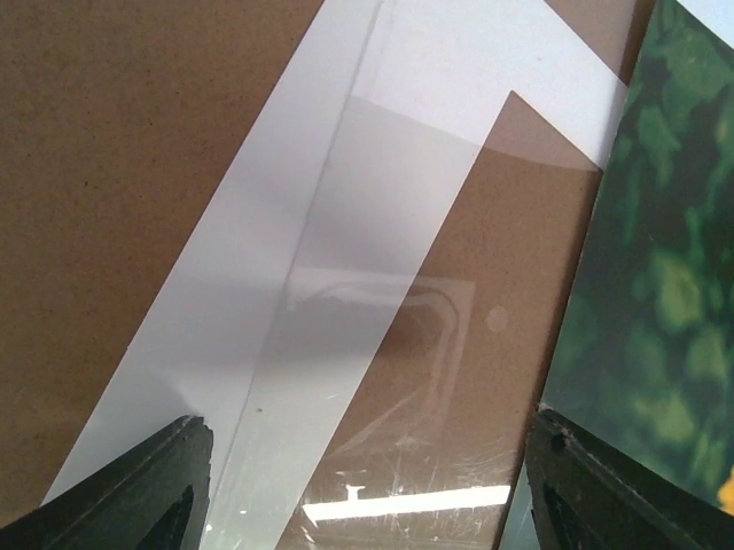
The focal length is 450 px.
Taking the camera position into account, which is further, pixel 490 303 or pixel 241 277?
pixel 490 303

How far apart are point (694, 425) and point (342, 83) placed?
0.540ft

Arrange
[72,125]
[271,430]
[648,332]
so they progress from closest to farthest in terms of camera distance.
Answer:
[72,125], [271,430], [648,332]

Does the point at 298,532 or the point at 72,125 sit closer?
the point at 72,125

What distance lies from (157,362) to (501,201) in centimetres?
9.2

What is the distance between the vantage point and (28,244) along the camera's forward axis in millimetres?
83

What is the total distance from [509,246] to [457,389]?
0.041 meters

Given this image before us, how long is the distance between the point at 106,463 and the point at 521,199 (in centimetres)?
11.7

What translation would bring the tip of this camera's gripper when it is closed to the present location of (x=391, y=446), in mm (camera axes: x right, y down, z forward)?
(6, 9, 21)

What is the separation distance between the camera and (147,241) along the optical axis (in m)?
0.090

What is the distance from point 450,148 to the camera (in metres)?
0.112

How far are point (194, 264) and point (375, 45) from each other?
6.4 cm

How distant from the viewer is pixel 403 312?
0.369 feet

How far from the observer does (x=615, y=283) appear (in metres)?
0.135

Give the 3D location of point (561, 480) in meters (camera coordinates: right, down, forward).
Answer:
(0.035, 0.036, 0.079)

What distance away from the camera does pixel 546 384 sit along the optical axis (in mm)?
130

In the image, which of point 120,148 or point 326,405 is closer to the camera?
point 120,148

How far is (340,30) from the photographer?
0.099 m

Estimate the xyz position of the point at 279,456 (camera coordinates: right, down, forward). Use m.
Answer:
(-0.020, 0.042, 0.105)

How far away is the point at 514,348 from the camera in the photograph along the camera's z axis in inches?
4.96

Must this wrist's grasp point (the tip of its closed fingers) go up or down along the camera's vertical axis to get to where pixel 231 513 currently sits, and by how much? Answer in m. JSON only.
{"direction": "down", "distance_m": 0.020}

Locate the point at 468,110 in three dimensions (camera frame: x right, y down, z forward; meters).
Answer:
(0.026, -0.043, 0.113)

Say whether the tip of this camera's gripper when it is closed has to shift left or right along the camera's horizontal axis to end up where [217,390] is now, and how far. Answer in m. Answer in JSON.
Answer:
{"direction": "left", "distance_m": 0.033}

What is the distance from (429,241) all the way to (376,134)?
0.095 ft

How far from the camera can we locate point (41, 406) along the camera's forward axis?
8.7 cm

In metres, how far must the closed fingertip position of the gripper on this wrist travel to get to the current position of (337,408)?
0.016

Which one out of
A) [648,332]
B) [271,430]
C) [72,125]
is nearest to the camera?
[72,125]
